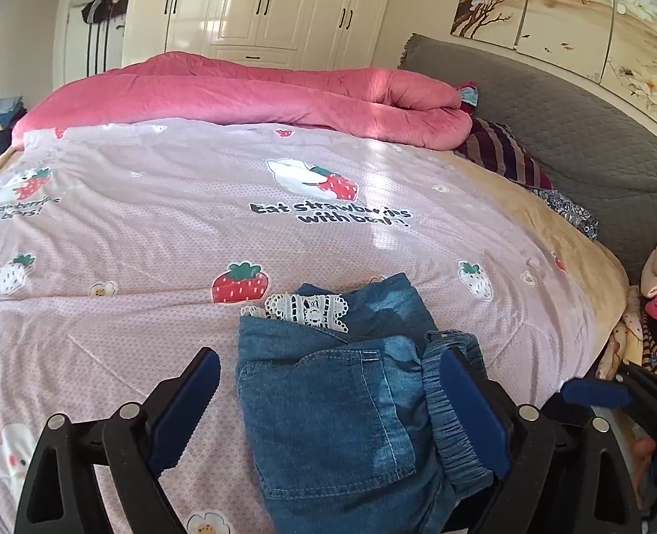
[INFO] the folded denim pants at pixel x=353, y=427 distance to camera: 15.5 cm.
[INFO] the bed at pixel x=137, y=237 distance to camera: 29.6 cm.
[INFO] line length the bed at pixel x=137, y=237 to the folded denim pants at pixel x=353, y=427: 31.0 cm.
[INFO] depth to point x=373, y=452: 14.4 cm.
[INFO] depth at point x=549, y=455: 4.5 cm.
[INFO] point x=354, y=259 behind point x=470, y=479 (depth): 21.7 cm.
[INFO] which nearer point x=523, y=112 vs point x=288, y=357: Point x=288, y=357.
